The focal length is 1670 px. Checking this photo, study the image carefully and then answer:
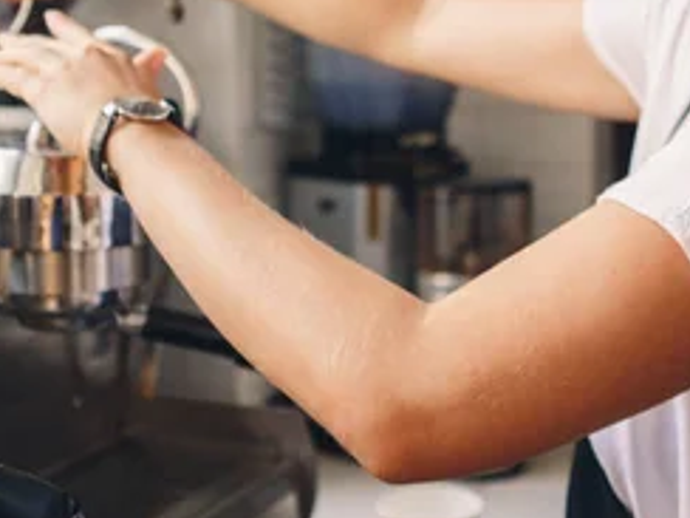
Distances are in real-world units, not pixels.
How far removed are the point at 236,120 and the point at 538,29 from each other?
0.62 m

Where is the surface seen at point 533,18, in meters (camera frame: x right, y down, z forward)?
(0.16, -0.20, 1.37)

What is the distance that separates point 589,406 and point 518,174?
145 centimetres

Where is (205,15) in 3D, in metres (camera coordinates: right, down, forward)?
(-0.16, -0.28, 1.91)

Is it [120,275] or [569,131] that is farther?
[569,131]

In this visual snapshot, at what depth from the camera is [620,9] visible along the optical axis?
1313mm

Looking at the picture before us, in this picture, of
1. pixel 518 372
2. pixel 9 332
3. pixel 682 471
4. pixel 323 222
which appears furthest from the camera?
pixel 323 222

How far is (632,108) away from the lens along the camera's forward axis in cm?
138

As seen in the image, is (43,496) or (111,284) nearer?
(43,496)

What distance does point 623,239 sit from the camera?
0.83 metres

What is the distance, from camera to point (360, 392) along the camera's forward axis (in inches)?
33.7

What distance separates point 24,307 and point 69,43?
6.9 inches

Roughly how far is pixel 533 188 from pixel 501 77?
830 millimetres

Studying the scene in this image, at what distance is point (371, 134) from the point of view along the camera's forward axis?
2035mm

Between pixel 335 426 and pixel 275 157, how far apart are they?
1.19m

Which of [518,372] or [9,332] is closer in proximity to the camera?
[518,372]

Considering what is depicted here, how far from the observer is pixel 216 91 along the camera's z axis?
1921 mm

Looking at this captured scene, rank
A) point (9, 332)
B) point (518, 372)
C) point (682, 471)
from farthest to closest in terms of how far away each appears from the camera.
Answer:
point (9, 332), point (682, 471), point (518, 372)

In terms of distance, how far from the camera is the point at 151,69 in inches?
43.0

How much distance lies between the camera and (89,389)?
1348mm

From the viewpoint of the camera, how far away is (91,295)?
3.59 ft

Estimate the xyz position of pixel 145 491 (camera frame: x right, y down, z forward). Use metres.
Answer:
(-0.15, 0.17, 1.25)

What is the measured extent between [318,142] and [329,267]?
1.22 metres
